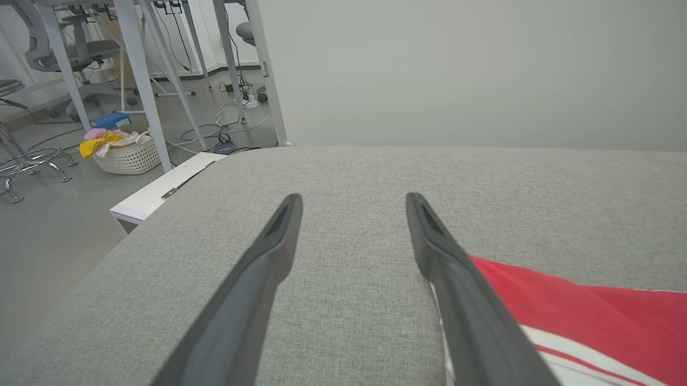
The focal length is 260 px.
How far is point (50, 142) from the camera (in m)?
1.741
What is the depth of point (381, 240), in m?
0.254
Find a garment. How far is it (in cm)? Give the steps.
Location: (89, 146)
Opposite edges: (80, 152), (116, 133)
Size in the image = sqrt((116 - 80)^2 + (152 - 133)^2) = 41 px
Physical size: about 16.7 cm
Depth = focal length * physical size / size in the image = 260 * 16.7 / 41 = 105.9 cm
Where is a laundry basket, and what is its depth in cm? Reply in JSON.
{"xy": [132, 158], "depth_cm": 114.9}
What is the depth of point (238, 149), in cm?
132.0
